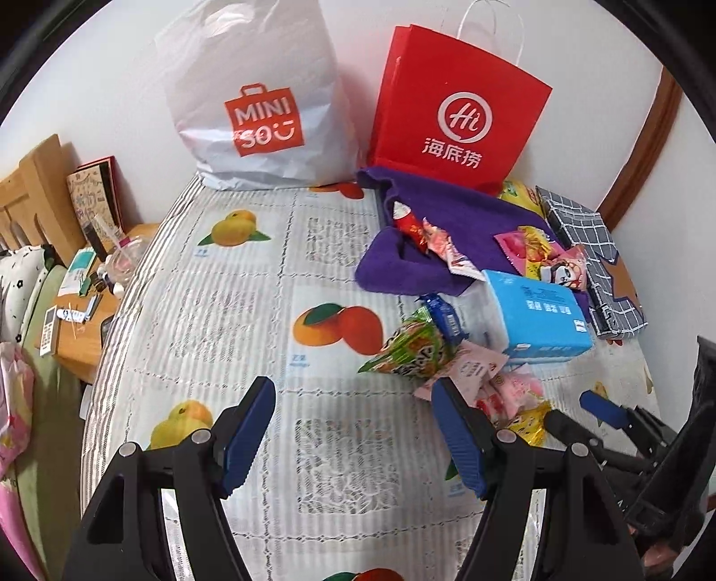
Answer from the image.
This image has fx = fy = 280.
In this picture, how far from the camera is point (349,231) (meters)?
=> around 0.330 metres
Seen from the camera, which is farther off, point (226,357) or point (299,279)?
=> point (299,279)
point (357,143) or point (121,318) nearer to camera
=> point (121,318)
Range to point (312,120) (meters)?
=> around 0.272 metres
